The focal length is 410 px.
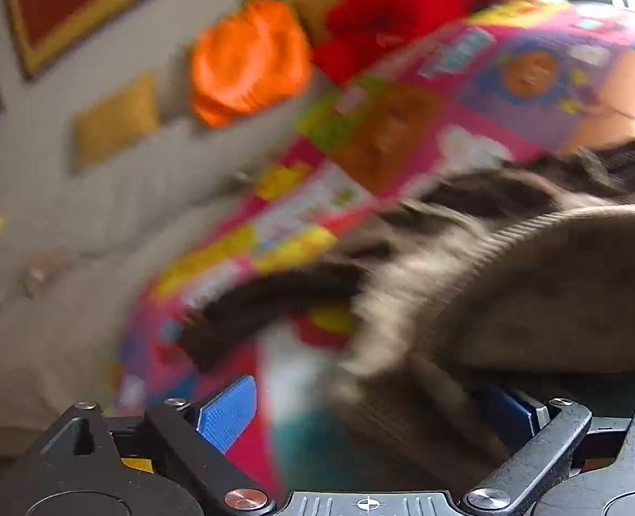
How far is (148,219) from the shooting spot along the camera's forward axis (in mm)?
1242

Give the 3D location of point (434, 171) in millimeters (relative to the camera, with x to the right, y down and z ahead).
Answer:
(162, -124, 560)

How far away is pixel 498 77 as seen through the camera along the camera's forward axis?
0.512 meters

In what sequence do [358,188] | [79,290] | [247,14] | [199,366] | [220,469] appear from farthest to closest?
[247,14]
[79,290]
[358,188]
[199,366]
[220,469]

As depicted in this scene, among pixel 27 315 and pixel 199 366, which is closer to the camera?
pixel 199 366

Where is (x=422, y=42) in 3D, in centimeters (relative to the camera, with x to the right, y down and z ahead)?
(20.2, -44.4, 74.6)

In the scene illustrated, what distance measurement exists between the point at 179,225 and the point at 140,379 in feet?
2.046

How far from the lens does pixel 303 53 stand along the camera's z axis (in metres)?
1.069

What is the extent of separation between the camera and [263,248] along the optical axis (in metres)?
0.535

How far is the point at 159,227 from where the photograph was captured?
113.2cm

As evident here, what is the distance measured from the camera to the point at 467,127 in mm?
538

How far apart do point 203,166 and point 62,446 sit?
3.827 feet

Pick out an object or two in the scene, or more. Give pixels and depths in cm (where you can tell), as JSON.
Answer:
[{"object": "colourful patchwork play mat", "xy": [420, 98], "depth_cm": 62.2}, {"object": "yellow cushion", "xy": [114, 116], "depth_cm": 128.6}, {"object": "orange pumpkin cushion", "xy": [247, 62], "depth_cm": 108.7}, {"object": "brown ribbed garment", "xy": [586, 268]}, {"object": "pale sofa seat", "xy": [35, 291], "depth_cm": 112.4}]

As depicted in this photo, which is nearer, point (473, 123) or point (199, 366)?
point (199, 366)

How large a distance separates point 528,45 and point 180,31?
1176 millimetres

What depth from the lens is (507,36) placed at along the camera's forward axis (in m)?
0.541

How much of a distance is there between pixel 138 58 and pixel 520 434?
1575 millimetres

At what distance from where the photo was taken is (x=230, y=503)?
5.8 centimetres
